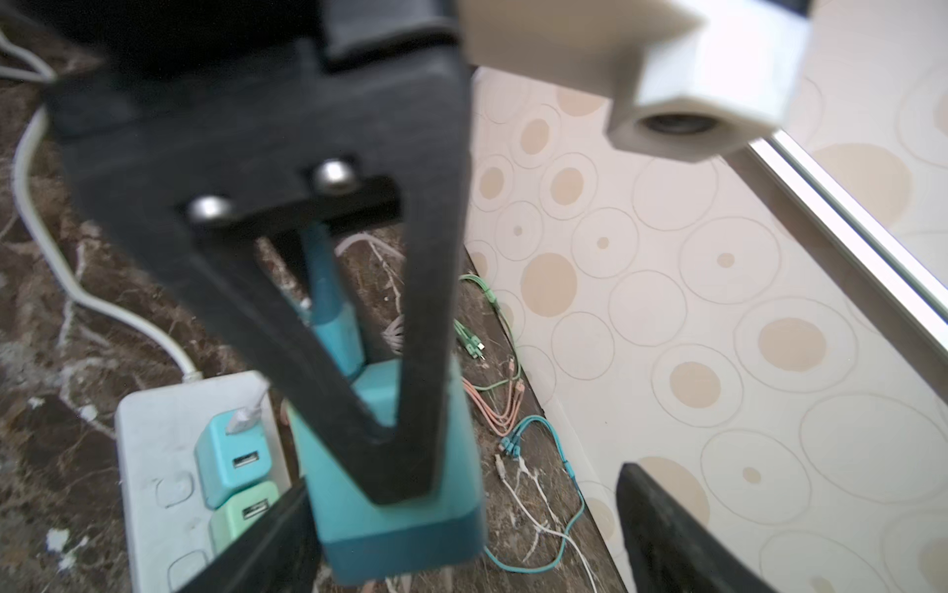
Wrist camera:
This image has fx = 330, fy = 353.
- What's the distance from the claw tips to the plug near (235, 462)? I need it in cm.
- 16.7 centimeters in a straight line.
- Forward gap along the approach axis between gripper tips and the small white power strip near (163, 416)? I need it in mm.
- About 94 millimeters, forward only.
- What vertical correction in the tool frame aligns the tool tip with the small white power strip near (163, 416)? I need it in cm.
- You'd move 7.2 centimeters down.
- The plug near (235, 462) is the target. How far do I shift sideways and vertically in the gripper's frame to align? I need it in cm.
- The gripper should go 13.3 centimeters left and 7.6 centimeters down.
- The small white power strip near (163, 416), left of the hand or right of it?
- Left, judging by the image.
